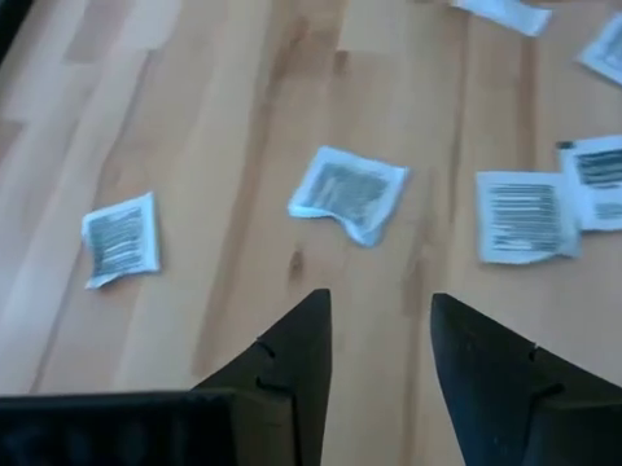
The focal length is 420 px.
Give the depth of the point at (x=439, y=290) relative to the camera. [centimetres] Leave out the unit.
21.8
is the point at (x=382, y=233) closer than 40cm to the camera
yes
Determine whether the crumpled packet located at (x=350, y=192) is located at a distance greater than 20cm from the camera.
yes
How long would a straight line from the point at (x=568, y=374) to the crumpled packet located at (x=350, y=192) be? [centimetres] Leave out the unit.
19.2
